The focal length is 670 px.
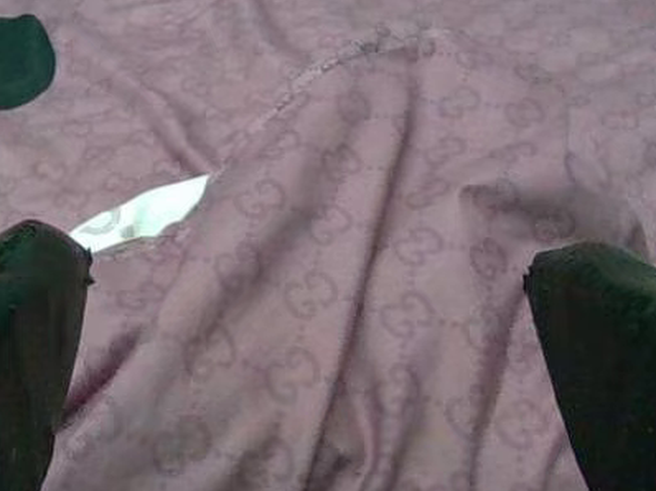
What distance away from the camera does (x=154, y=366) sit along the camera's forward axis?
0.589 ft

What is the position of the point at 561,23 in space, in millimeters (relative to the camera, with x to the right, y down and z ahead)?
(134, -129, 406)

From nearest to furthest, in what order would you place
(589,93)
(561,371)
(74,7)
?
(561,371)
(589,93)
(74,7)

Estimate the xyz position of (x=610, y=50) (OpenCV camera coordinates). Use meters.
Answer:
(0.152, -0.106, 0.382)

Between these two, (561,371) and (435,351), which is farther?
(435,351)

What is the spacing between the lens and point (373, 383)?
7.89 inches

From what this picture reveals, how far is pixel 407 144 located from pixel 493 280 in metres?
0.06

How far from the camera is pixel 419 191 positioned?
23.8cm

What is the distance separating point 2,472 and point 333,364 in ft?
0.44

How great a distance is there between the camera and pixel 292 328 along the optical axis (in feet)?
0.64

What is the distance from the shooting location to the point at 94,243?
224mm

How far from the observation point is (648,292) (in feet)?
0.26

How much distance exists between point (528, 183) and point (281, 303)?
10.4 cm

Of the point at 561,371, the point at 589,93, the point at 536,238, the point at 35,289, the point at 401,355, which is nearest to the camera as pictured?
the point at 35,289

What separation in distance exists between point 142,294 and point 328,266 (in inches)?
2.25

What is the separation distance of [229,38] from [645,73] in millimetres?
222

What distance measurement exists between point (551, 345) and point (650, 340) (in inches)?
1.07

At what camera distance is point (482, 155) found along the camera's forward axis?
0.25 metres

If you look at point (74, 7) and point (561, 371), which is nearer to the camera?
point (561, 371)

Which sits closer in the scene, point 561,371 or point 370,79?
point 561,371

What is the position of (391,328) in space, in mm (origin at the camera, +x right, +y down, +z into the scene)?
(19, 25, 209)

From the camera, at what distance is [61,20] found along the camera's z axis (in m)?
0.40

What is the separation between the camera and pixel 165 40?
1.261 ft
